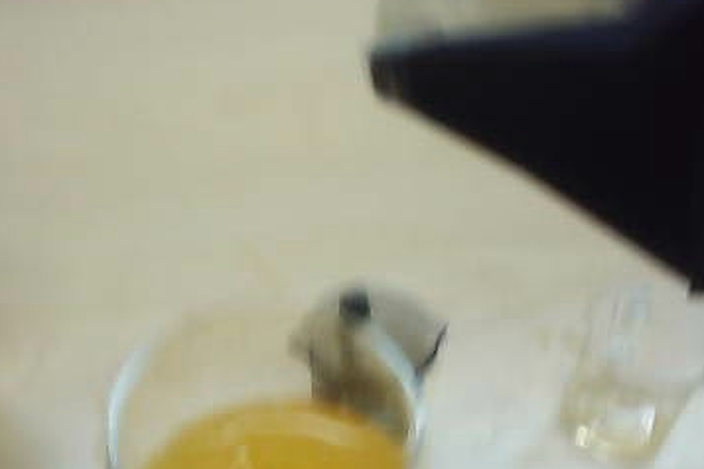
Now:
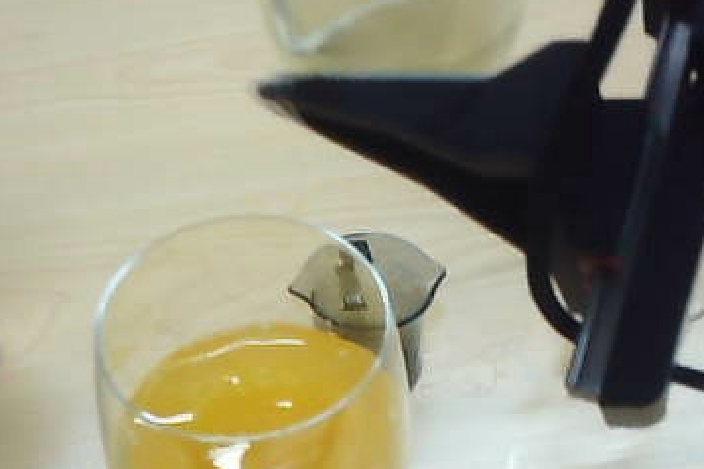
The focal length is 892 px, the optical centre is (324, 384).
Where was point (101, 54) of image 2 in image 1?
[96, 91]
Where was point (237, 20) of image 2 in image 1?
[234, 62]
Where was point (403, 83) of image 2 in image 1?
moved
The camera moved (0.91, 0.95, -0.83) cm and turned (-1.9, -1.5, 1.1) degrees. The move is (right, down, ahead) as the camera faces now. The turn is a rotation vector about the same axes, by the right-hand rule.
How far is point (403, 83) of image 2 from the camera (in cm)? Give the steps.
Same point in image 1: it moved, so can't triangulate
Depth ≈ 18.4 cm
